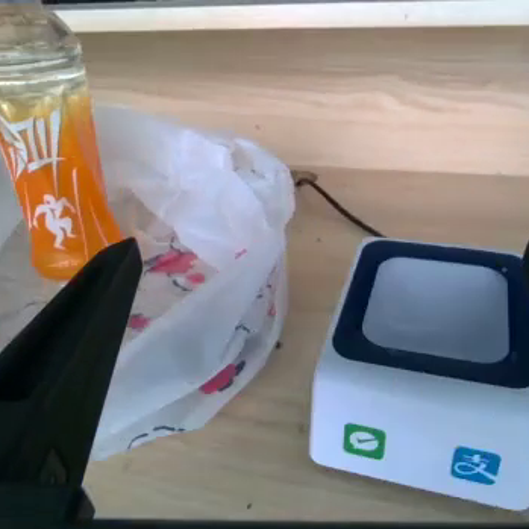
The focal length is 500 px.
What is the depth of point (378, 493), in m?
0.227
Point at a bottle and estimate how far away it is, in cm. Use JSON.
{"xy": [20, 44], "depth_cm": 28.3}
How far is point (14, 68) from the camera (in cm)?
28.5
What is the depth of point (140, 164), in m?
0.426
